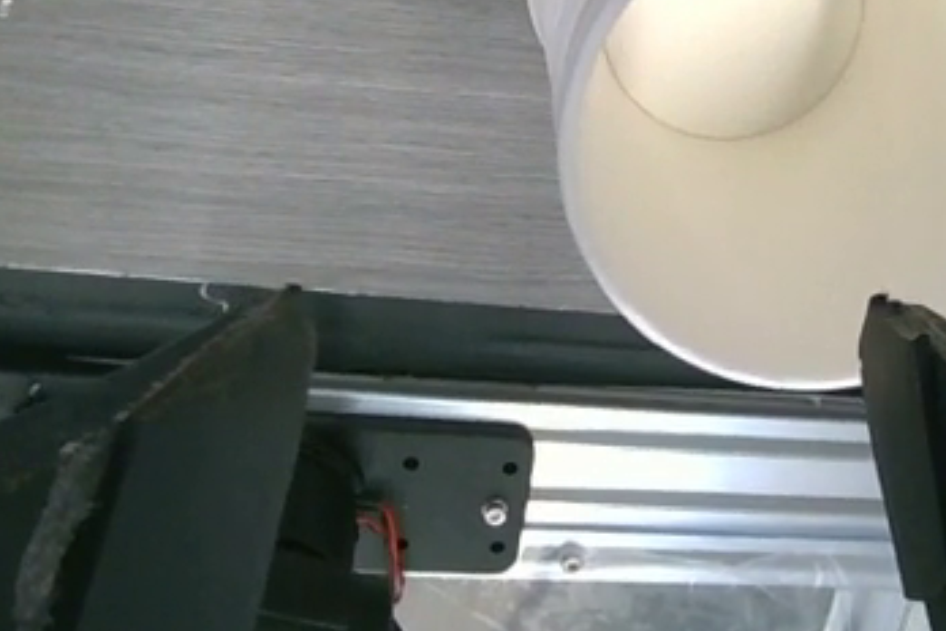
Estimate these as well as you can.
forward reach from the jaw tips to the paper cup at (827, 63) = 4.0 in
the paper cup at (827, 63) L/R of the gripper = right
